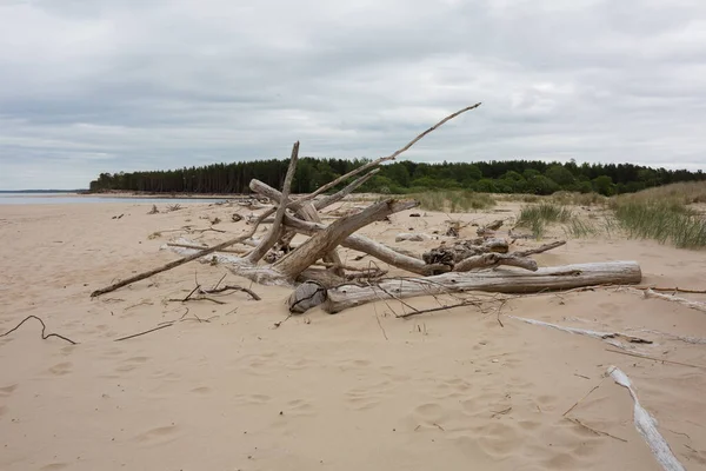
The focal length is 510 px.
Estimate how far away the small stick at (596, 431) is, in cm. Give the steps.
Opposite edges: (565, 417), (625, 442)
Real size ~ 32.5 cm
Apparent size = sqrt((625 - 565)**2 + (442 - 417)**2) = 65 px
Depth = focal length * real size / apparent size = 510 * 32.5 / 65 = 255.0 cm
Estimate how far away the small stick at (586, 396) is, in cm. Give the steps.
Opposite edges: (563, 416), (605, 377)
Real size ~ 31.8 cm
Apparent size = sqrt((605 - 563)**2 + (416 - 377)**2) = 57 px
Depth = focal length * real size / apparent size = 510 * 31.8 / 57 = 284.5 cm
